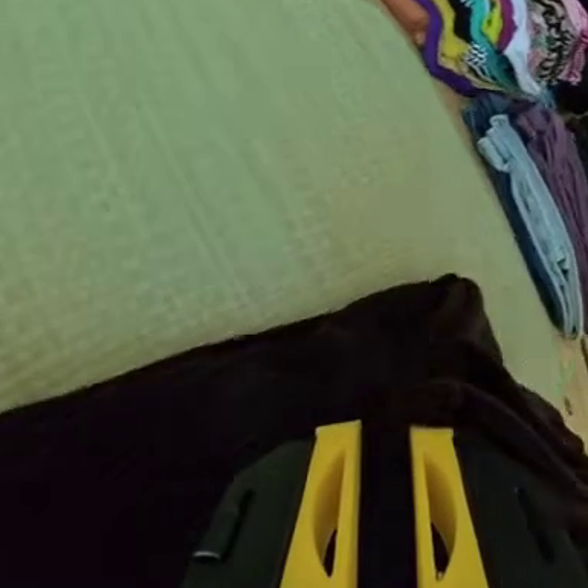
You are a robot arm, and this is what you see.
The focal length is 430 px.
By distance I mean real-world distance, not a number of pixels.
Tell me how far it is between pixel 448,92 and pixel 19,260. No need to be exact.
approximately 82 centimeters
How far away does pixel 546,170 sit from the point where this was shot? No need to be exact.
approximately 70 centimeters
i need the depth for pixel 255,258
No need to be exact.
approximately 32 centimeters
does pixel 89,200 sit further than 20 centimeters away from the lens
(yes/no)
yes
